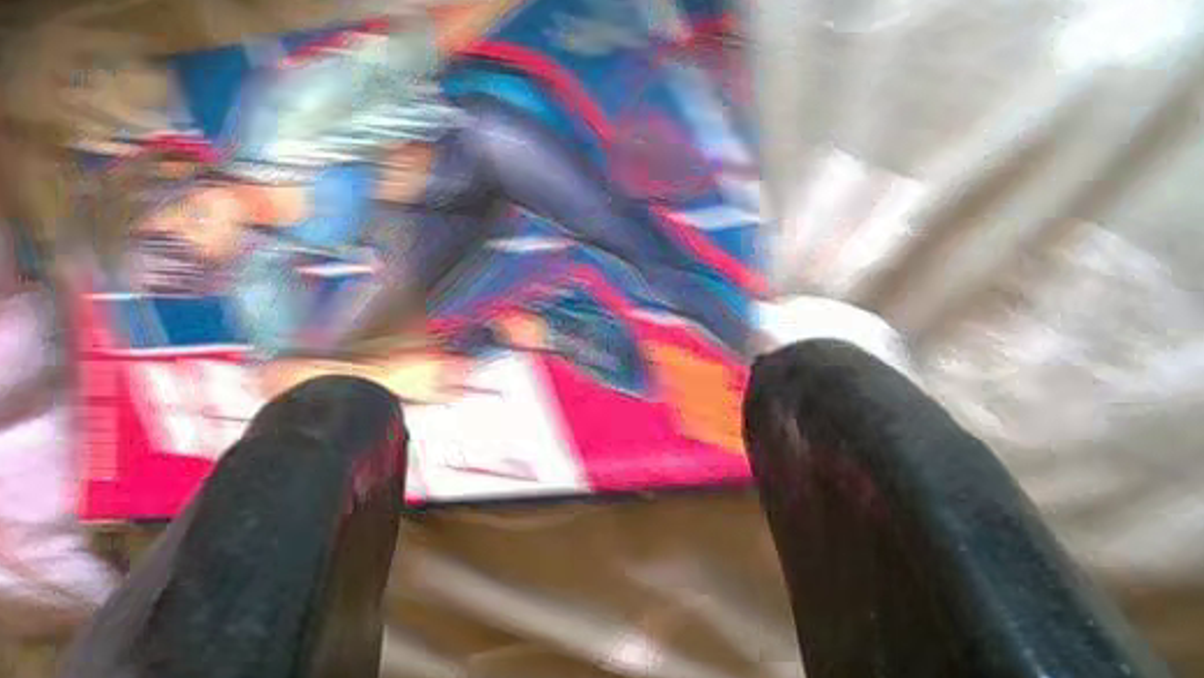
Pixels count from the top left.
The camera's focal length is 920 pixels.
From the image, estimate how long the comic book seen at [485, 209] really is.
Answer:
~22 centimeters.
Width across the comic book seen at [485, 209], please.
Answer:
~15 centimeters.
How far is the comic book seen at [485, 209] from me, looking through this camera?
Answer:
~27 centimeters.
